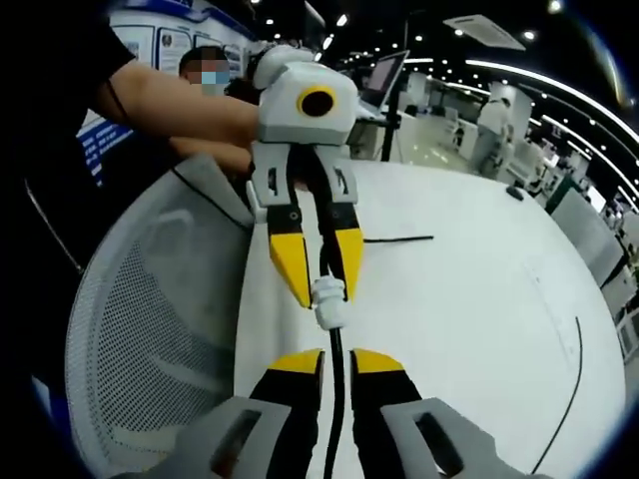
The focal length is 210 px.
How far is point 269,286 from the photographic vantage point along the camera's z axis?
0.29 meters

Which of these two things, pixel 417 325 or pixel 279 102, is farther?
pixel 417 325

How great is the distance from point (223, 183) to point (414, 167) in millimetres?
604

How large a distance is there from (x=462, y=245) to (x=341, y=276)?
0.36 m

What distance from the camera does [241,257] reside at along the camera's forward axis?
33.0 centimetres

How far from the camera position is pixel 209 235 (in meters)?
0.27

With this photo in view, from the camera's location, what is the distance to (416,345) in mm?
233

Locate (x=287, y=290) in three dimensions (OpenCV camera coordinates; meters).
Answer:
(-0.054, 0.059, 0.285)

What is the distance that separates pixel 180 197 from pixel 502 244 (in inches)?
25.66

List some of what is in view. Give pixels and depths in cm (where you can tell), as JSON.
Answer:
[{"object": "gland", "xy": [329, 298], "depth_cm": 12.4}, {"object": "cable", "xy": [338, 398]}]

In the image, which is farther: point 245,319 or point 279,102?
point 245,319

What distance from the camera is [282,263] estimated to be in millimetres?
129

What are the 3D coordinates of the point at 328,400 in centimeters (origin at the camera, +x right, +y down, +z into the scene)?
(0.3, 16.4, 18.5)

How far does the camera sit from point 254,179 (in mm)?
139

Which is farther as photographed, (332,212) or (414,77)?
(414,77)

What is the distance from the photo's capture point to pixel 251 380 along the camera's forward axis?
0.19m

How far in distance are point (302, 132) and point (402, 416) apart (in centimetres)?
17.9

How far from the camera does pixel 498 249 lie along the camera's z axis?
37.4cm
